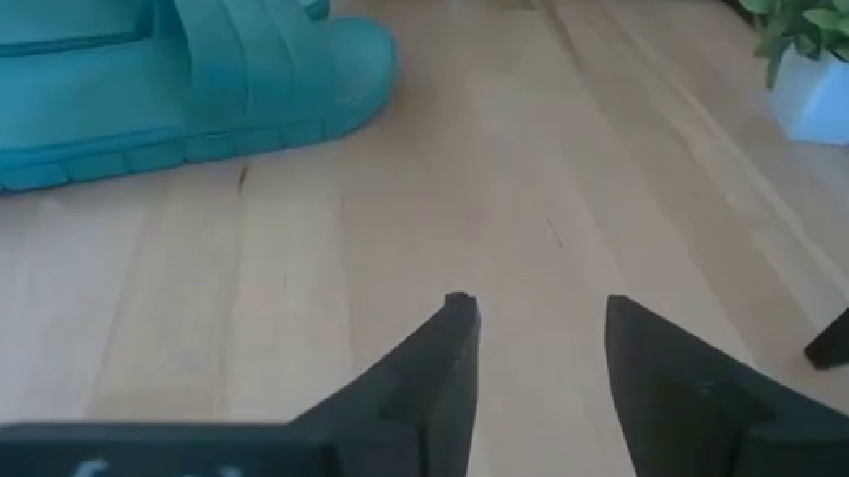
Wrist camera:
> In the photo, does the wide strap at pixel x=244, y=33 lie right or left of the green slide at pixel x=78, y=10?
Right
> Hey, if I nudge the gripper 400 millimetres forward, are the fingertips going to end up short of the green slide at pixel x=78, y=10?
No
